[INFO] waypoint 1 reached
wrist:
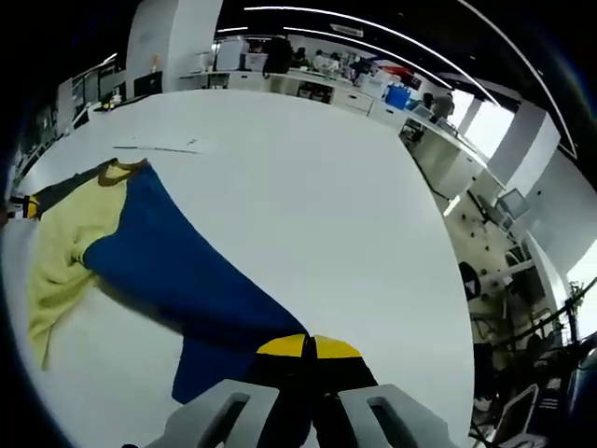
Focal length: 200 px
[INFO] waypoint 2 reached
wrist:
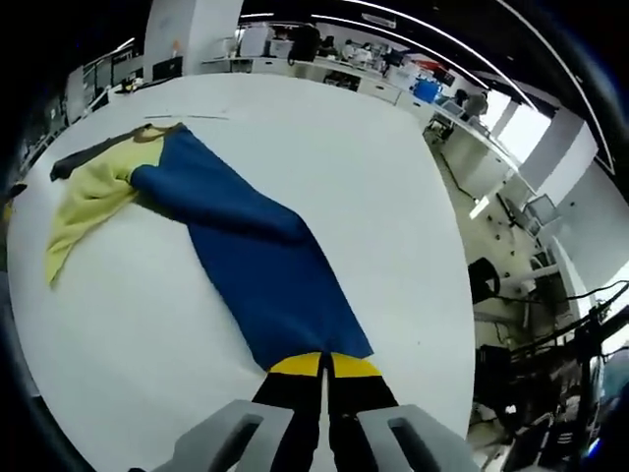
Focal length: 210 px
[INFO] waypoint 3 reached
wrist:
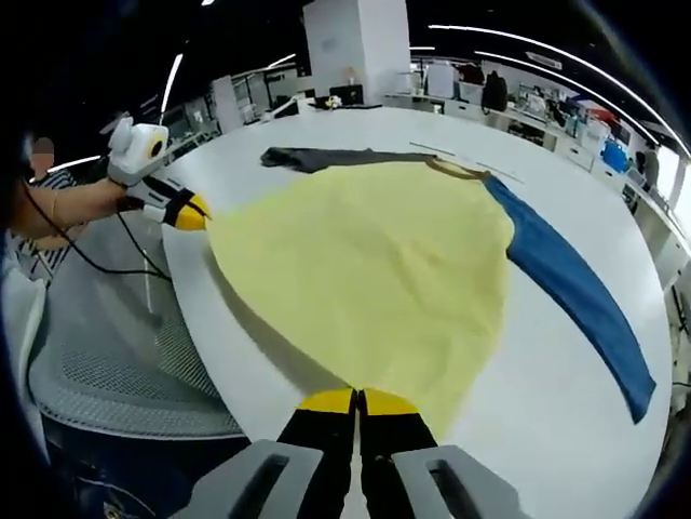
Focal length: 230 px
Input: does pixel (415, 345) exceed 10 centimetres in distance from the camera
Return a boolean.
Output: True
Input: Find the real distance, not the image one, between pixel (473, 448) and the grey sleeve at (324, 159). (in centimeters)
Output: Approximately 50.3 centimetres.
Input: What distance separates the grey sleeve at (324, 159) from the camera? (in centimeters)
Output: Approximately 42.4 centimetres.
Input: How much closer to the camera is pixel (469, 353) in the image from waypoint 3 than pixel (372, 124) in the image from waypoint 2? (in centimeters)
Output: 27.8 centimetres.
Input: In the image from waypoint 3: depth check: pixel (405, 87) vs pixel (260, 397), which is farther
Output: Pixel (405, 87).
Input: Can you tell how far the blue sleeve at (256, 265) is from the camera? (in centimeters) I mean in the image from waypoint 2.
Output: Approximately 16.0 centimetres.
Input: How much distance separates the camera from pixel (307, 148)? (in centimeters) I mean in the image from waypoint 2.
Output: Approximately 28.3 centimetres.
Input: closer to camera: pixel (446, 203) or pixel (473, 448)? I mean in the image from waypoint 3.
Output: Pixel (473, 448).
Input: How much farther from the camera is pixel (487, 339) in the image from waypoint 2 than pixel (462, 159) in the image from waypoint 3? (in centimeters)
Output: 71.4 centimetres.
